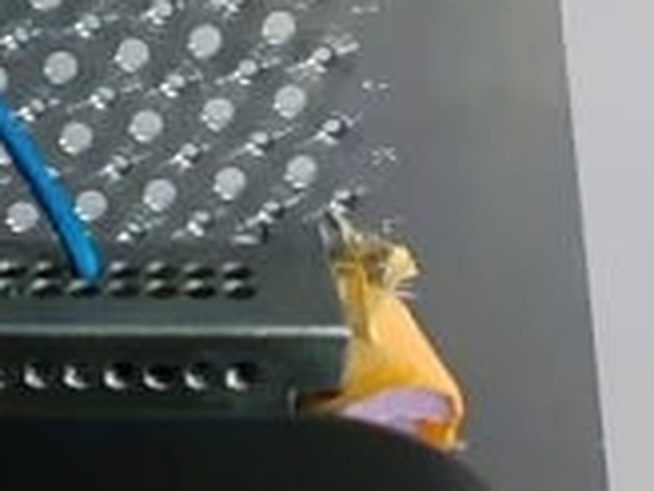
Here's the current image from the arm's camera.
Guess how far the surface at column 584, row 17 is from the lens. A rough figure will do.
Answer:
Around 361 mm.
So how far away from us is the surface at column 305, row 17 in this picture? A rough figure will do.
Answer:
It's roughly 341 mm from the lens.
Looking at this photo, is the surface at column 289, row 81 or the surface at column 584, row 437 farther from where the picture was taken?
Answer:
The surface at column 584, row 437 lies farther out.
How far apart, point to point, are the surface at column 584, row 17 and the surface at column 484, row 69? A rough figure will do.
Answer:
Roughly 33 mm in a straight line.
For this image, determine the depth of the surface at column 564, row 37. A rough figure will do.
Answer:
Looks like 354 mm.
